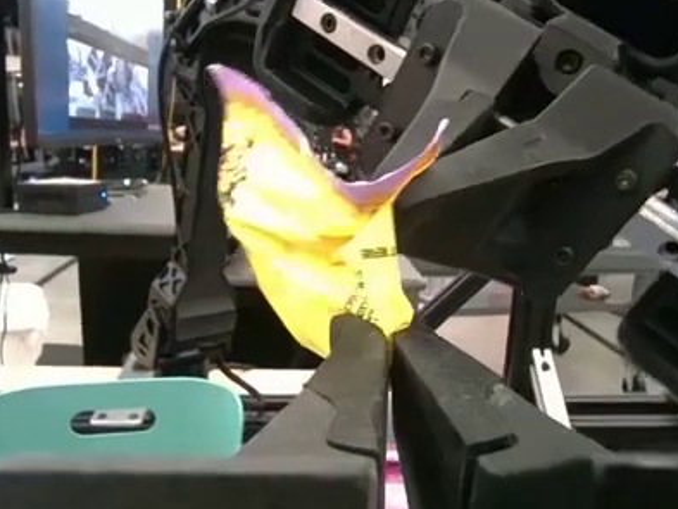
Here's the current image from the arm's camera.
What's the z-distance of the yellow candy packet seen at [301, 219] from the camera? Round it. -> about 4in
the depth at the surface at [278, 62]? Round it. -> about 8in
Quick check: how far is the surface at [116, 425] from the yellow candy packet seen at [301, 219]? Round it. -> about 15in
What's the distance from my viewpoint to the surface at [116, 425]? Round it. -> about 16in
Is the surface at [585, 416] more than 56in from where the picture was taken? True or false? -> false
Find the distance between the surface at [278, 347] and the camera. Round it. -> about 37in
Estimate depth: the surface at [14, 4]. Round it. -> about 36in
Depth reading at the surface at [647, 78]? Round it. -> about 6in
